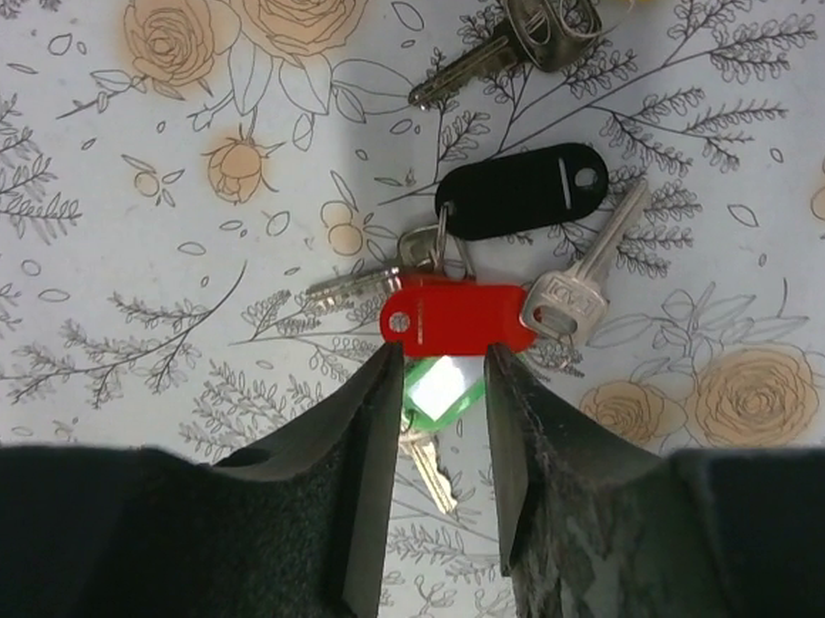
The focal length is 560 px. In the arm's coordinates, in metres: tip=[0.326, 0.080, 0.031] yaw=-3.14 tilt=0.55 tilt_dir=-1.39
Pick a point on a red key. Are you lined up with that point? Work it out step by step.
Red key: pixel (437, 320)
Where the gripper would land: (452, 324)
Error right in the image ≈ -0.004 m
Error up in the image ≈ 0.001 m
Image right, in the arm's axes = (cos(yaw), sin(yaw)) = (cos(-3.14), sin(-3.14)) = (-1.000, -0.002)
Image up, in the arm's axes = (-sin(yaw), cos(yaw)) = (0.002, -1.000)
Move = error right * image right + error up * image up = -0.004 * (-1.000, -0.002) + 0.001 * (0.002, -1.000) = (0.004, -0.001) m
Goal = tip + move = (0.326, 0.080) + (0.004, -0.001) = (0.330, 0.079) m
Distance to move = sqrt(0.004^2 + (-0.001)^2) = 0.004 m
Lined up (within 0.02 m)? 0.004 < 0.02, so yes
